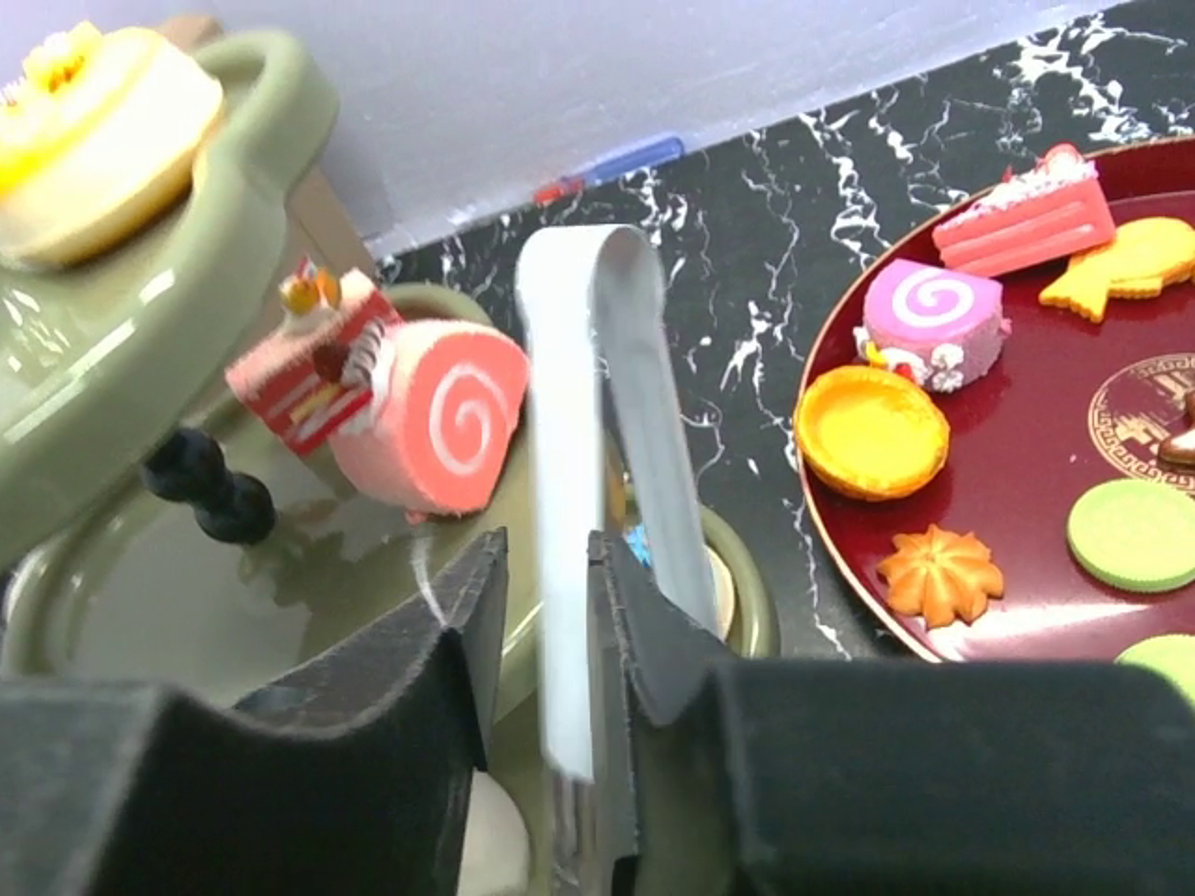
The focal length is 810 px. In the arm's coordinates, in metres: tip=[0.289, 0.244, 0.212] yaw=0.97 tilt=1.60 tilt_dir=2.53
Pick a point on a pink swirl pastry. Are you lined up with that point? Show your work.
Pink swirl pastry: at (930, 335)
Where the gripper would land if it went straight down: (782, 841)
Error right in the picture ~ 0.105 m
Error up in the picture ~ 0.182 m
Picture right, in the arm's axes = (cos(yaw), sin(yaw)) = (cos(0.97), sin(0.97)) = (0.565, 0.825)
Picture up, in the arm's axes = (-sin(yaw), cos(yaw)) = (-0.825, 0.565)
Move = error right * picture right + error up * picture up = 0.105 * (0.565, 0.825) + 0.182 * (-0.825, 0.565) = (-0.091, 0.189) m
Goal = tip + move = (0.289, 0.244) + (-0.091, 0.189) = (0.198, 0.433) m
Distance to move = sqrt((-0.091)**2 + 0.189**2) = 0.210 m
Lined up (within 0.02 m)? 0.210 >= 0.02, so no
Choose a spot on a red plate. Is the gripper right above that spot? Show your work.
Red plate: at (1057, 419)
Where the gripper would land if it went straight down: (782, 841)
Error right in the picture ~ 0.144 m
Error up in the picture ~ 0.149 m
Picture right, in the arm's axes = (cos(yaw), sin(yaw)) = (cos(0.97), sin(0.97)) = (0.565, 0.825)
Picture up, in the arm's axes = (-sin(yaw), cos(yaw)) = (-0.825, 0.565)
Move = error right * picture right + error up * picture up = 0.144 * (0.565, 0.825) + 0.149 * (-0.825, 0.565) = (-0.042, 0.203) m
Goal = tip + move = (0.289, 0.244) + (-0.042, 0.203) = (0.247, 0.447) m
Distance to move = sqrt((-0.042)**2 + 0.203**2) = 0.207 m
Lined up (within 0.02 m)? 0.207 >= 0.02, so no
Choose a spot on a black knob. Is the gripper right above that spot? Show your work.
Black knob: at (189, 476)
Where the gripper would land if it went straight down: (782, 841)
Error right in the picture ~ -0.121 m
Error up in the picture ~ 0.067 m
Picture right, in the arm's axes = (cos(yaw), sin(yaw)) = (cos(0.97), sin(0.97)) = (0.565, 0.825)
Picture up, in the arm's axes = (-sin(yaw), cos(yaw)) = (-0.825, 0.565)
Move = error right * picture right + error up * picture up = -0.121 * (0.565, 0.825) + 0.067 * (-0.825, 0.565) = (-0.124, -0.062) m
Goal = tip + move = (0.289, 0.244) + (-0.124, -0.062) = (0.165, 0.182) m
Distance to move = sqrt((-0.124)**2 + (-0.062)**2) = 0.139 m
Lined up (within 0.02 m)? 0.139 >= 0.02, so no
